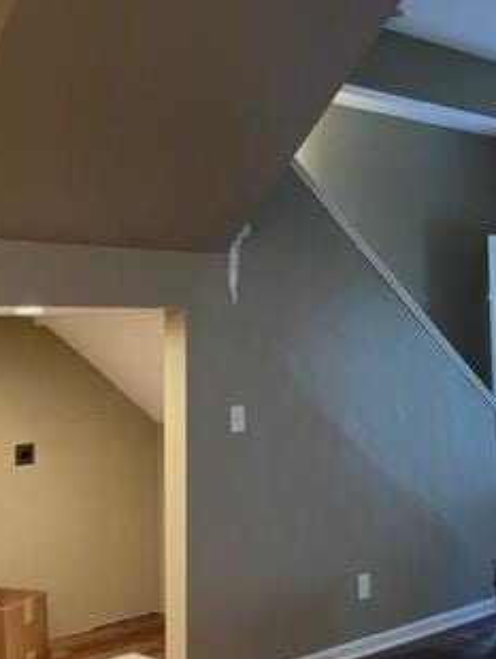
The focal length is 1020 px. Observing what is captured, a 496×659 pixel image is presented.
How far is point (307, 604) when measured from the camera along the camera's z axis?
4.47 meters

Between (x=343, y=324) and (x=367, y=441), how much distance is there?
0.57 metres

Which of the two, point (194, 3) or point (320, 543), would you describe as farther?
point (320, 543)

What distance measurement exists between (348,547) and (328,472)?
0.37 metres

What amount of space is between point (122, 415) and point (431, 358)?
163cm

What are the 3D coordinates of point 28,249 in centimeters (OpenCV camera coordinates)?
(-77, -28, 357)

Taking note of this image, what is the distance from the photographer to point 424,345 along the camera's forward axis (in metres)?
5.09

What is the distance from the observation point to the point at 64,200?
3.45 meters

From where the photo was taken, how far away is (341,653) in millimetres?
4604

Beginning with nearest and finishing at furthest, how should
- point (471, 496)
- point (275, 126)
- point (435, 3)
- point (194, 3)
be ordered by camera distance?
point (194, 3)
point (275, 126)
point (435, 3)
point (471, 496)

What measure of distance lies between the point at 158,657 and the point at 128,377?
136 centimetres

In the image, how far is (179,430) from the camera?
4.07m

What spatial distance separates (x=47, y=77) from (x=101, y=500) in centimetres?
281

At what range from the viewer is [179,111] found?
3.35m

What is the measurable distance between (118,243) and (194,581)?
1372mm

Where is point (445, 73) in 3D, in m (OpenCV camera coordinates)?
(1.01, -1.30, 5.13)

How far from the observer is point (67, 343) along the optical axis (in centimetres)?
511

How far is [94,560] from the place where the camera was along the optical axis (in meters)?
5.22

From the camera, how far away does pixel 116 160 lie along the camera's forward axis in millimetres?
3400

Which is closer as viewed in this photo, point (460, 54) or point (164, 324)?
point (164, 324)

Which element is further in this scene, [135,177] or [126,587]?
[126,587]

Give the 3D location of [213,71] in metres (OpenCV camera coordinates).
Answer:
(-0.11, -0.83, 3.26)

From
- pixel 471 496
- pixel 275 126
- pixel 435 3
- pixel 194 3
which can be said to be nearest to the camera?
pixel 194 3
